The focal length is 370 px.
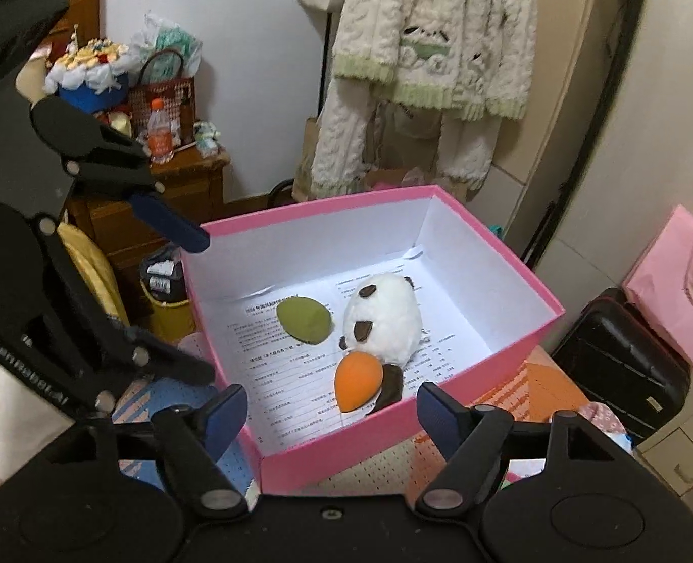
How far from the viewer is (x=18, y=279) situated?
0.292 feet

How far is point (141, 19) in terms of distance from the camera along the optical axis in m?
0.812

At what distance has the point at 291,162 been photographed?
1.509 meters

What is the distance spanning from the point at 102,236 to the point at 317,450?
0.961m

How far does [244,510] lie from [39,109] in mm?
185

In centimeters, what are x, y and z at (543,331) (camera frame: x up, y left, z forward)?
(-4.2, -17.5, 30.0)

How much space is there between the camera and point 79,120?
0.472 feet

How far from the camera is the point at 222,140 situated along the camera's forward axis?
1281mm

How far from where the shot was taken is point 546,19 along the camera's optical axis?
2.476ft

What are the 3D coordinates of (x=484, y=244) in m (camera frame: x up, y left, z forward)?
(0.040, -0.143, 0.373)

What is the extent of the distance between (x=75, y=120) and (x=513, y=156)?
1169mm

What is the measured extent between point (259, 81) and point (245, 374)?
1.209 metres

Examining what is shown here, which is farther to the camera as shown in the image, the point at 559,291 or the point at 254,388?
the point at 559,291

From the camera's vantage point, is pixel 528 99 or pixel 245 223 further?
pixel 528 99

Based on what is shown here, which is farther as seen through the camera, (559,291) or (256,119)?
(256,119)

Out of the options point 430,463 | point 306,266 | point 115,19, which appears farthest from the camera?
point 115,19

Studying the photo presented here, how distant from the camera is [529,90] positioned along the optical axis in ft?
2.733

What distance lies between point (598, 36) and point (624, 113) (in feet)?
1.061

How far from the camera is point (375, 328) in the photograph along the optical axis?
1.060ft

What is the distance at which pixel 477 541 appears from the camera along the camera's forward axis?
0.143 feet

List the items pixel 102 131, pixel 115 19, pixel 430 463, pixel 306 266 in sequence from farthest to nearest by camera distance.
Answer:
1. pixel 115 19
2. pixel 306 266
3. pixel 430 463
4. pixel 102 131

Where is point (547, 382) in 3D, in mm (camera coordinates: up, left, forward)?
(-111, -231, 377)

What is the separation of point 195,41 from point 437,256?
986 mm
